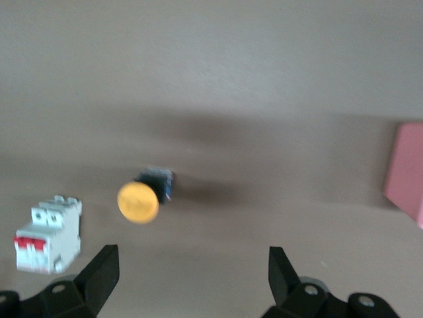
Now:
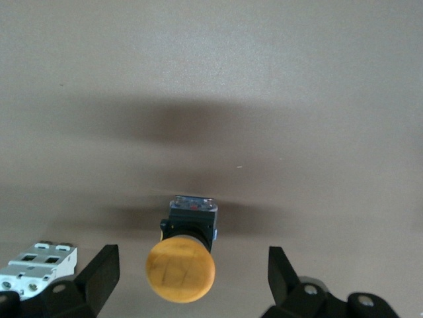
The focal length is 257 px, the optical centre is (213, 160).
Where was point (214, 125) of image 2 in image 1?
[172, 122]
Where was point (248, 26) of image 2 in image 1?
[193, 59]
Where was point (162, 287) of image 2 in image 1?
[127, 211]
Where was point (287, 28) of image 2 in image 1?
[218, 61]
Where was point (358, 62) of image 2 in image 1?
[266, 83]
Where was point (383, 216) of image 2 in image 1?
[290, 188]
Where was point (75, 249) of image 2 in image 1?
[80, 201]
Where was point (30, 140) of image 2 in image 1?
[55, 128]
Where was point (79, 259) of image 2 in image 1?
[83, 210]
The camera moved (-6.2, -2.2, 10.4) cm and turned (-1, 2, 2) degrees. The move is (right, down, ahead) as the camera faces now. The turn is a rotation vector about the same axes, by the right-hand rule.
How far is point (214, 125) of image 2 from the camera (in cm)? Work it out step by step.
Same point in image 1: (172, 122)
Lens distortion: small
Without the rotation = (172, 122) rotated by (1, -2, -2) degrees = (161, 119)
Parallax in x = 161 − 214 = -53 px
Pixels from centre = 161 − 213 = -52 px
Depth = (focal length × move right − pixels from centre × move ahead) / parallax = (257 × (-6.2) − (-52) × 10.4) / (-53) = (-1593.4 − (-540.8)) / (-53) = -1052.6 / (-53) = 19.9 cm
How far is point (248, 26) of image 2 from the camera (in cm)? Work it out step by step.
Same point in image 1: (193, 59)
Lens distortion: small
Without the rotation = (193, 59) rotated by (1, -2, -2) degrees = (180, 54)
Parallax in x = 180 − 248 = -68 px
Pixels from centre = 180 − 213 = -33 px
Depth = (focal length × move right − pixels from centre × move ahead) / parallax = (257 × (-6.2) − (-33) × 10.4) / (-68) = (-1593.4 − (-343.2)) / (-68) = -1250.2 / (-68) = 18.4 cm
